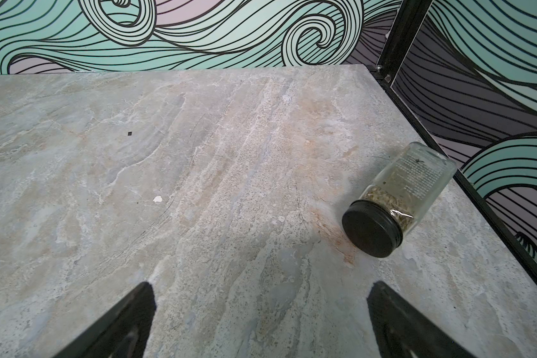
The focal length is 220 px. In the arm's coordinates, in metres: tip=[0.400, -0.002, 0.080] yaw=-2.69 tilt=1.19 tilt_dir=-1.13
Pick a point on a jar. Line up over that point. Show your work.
Jar: pixel (399, 200)
Going straight down, the gripper lands at: (253, 324)
Offset right in the picture ≈ 0.110 m
Offset up in the picture ≈ 0.068 m
Picture right, in the arm's axes = (cos(yaw), sin(yaw)) = (cos(-2.69), sin(-2.69)) = (-0.900, -0.436)
Picture up, in the arm's axes = (-sin(yaw), cos(yaw)) = (0.436, -0.900)
Move = offset right × picture right + offset up × picture up = 0.110 × (-0.900, -0.436) + 0.068 × (0.436, -0.900) = (-0.069, -0.109) m
Target = tip + move = (0.400, -0.002) + (-0.069, -0.109) = (0.331, -0.111) m
Distance to move = √((-0.069)² + (-0.109)²) = 0.129 m
Already lined up (within 0.02 m)? 0.129 ≥ 0.02, so no
